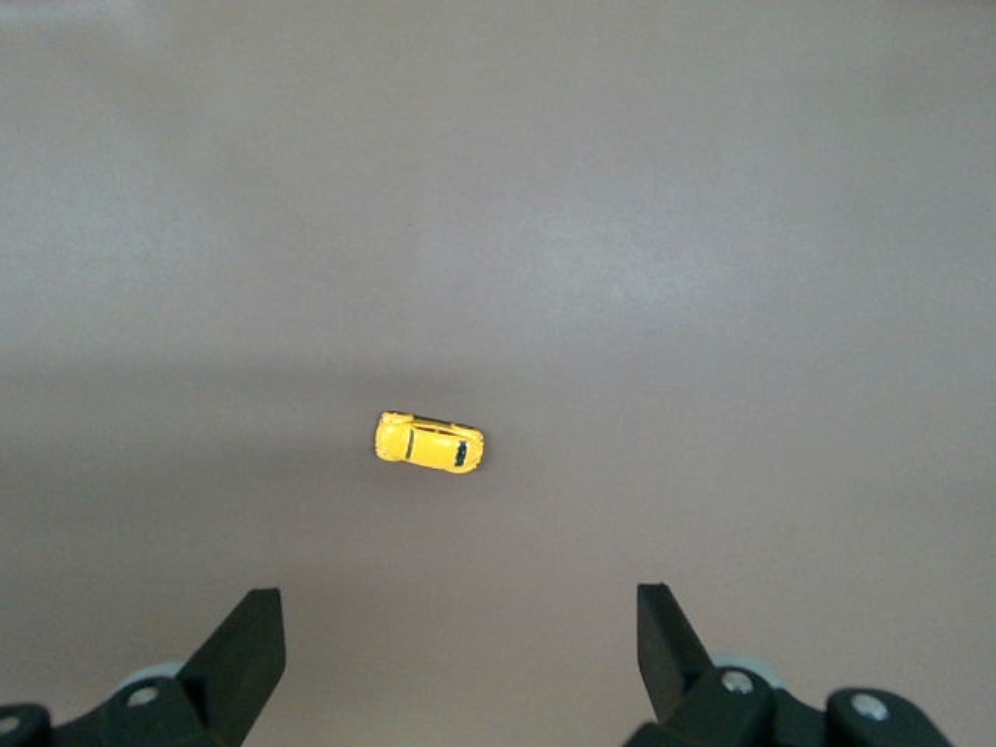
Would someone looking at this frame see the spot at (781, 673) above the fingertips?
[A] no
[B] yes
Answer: A
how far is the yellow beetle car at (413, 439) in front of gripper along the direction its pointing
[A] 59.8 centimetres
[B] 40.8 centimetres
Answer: B
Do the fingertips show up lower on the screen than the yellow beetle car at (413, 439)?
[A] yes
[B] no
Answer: A
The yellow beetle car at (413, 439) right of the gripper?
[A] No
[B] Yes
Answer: A
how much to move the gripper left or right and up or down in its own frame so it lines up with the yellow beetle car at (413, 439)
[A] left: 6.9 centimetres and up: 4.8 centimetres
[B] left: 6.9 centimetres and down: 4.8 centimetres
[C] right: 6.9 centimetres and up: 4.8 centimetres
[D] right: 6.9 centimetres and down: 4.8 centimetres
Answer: B
